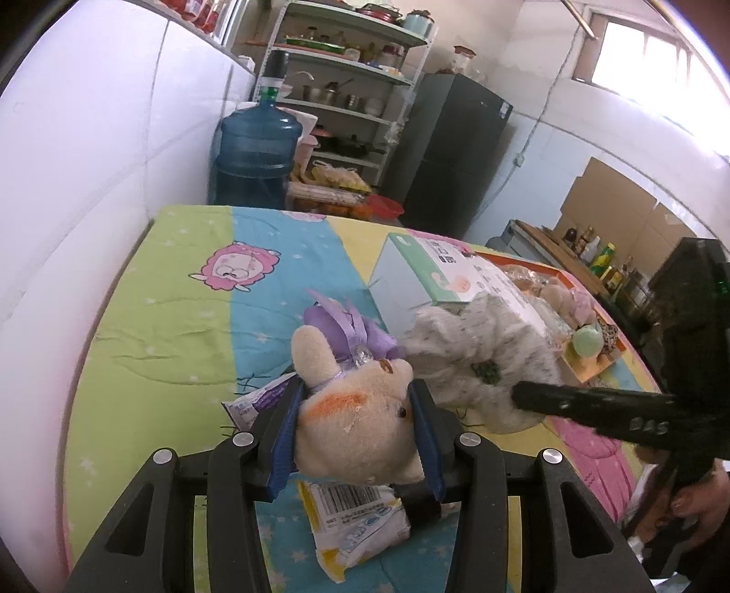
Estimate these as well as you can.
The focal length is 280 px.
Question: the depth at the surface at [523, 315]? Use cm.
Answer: Maybe 21.7 cm.

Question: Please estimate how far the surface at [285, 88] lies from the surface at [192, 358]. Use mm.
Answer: The distance is about 1892 mm.

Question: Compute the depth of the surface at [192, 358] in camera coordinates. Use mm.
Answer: Looks like 166 mm.

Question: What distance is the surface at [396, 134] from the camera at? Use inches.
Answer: Its depth is about 65.5 in.

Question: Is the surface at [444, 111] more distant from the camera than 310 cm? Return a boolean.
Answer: false

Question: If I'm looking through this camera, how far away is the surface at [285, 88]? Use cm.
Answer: Its depth is about 132.7 cm.

